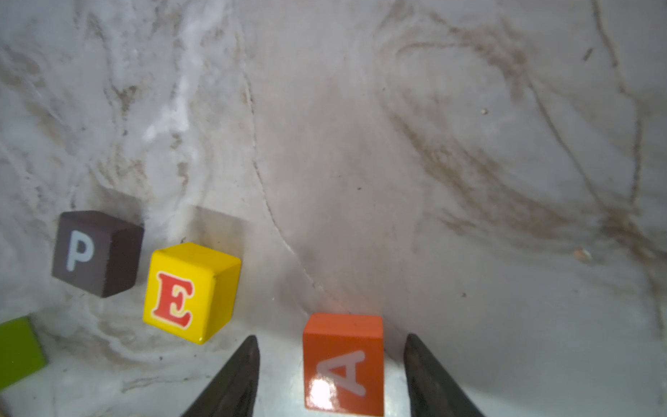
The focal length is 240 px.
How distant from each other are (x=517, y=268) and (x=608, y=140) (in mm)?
50

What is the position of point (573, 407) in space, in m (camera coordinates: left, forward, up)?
(-0.087, 0.088, -0.067)

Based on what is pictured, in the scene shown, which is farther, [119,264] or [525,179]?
[119,264]

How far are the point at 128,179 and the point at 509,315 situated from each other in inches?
6.89

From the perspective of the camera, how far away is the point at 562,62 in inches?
3.31

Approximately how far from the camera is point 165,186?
0.113m

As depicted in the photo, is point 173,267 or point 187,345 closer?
point 173,267

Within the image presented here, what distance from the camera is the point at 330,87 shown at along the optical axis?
0.322 feet

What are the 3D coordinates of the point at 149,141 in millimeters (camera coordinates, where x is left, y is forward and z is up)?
(87, 114, 29)

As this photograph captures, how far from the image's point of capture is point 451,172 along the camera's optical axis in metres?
0.092

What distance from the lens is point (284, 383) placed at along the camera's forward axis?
108mm

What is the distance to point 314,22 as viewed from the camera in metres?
0.098

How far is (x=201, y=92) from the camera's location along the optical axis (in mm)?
108

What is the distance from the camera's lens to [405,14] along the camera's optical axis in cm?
9.2

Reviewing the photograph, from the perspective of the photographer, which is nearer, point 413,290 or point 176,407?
point 413,290

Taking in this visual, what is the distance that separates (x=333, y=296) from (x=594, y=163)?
104 mm

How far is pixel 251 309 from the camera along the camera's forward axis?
0.109 m

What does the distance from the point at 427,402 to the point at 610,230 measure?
0.083 meters

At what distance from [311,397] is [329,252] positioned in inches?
1.99

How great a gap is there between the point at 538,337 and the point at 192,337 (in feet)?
0.426

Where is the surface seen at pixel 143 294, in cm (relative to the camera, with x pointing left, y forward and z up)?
(9.4, 11.8, -4.0)
